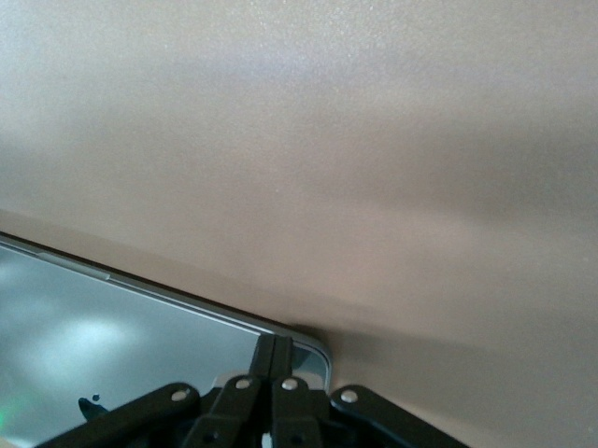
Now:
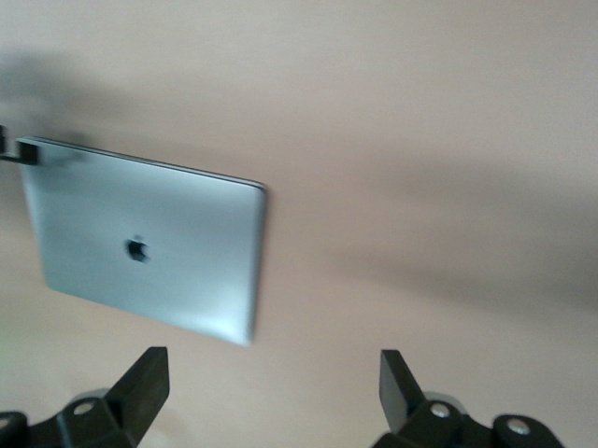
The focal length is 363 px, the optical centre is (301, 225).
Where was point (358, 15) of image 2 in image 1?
out of view
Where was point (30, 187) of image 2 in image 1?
out of view
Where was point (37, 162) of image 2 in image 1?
out of view
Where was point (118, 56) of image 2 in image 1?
[19, 59]
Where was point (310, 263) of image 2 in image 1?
out of view
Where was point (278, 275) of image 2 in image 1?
out of view
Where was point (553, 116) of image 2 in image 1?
out of view
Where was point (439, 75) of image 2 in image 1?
out of view
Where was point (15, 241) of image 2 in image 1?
out of view
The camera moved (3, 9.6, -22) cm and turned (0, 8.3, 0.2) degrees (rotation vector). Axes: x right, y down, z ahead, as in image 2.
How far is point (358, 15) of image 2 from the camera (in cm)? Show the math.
In image 1: out of view, so can't triangulate
Depth by eye: about 31.1 cm
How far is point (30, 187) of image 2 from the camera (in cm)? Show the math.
In image 1: out of view, so can't triangulate
Depth by eye: about 45.1 cm
